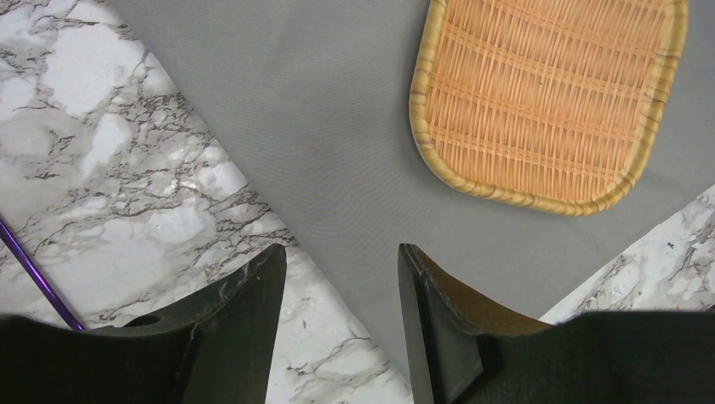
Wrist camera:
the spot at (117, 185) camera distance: 0.225 m
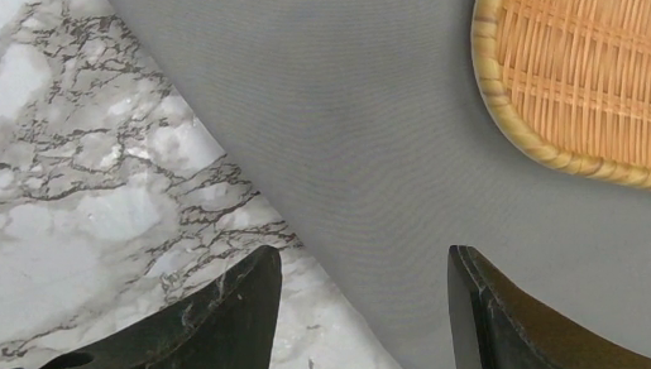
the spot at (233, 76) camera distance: 0.231 m
